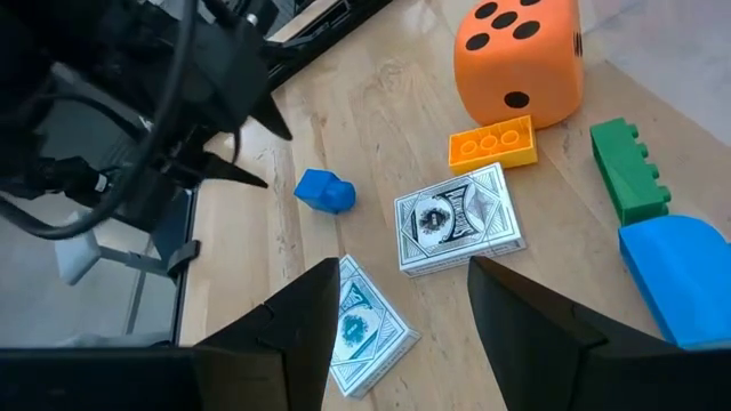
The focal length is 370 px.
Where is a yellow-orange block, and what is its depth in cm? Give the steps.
Pixel: (491, 144)
Edge pixels: (449, 154), (534, 138)
Span in the image = √((534 − 449)² + (154 − 138)²) = 86 px
Real span ≈ 6.5 cm
Distance = focal length × real span ÷ span in the image = 370 × 6.5 ÷ 86 = 28.0 cm
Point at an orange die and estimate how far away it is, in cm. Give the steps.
Pixel: (520, 57)
Edge pixels: (454, 64), (581, 64)
Span in the image = 581 − 454 = 127 px
Real span ≈ 8.6 cm
Distance = focal length × real span ÷ span in the image = 370 × 8.6 ÷ 127 = 25.1 cm
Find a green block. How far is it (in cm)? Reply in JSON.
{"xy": [628, 171], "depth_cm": 21.3}
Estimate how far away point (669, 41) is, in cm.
26.9
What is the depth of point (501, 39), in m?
0.248
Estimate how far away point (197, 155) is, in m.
0.247
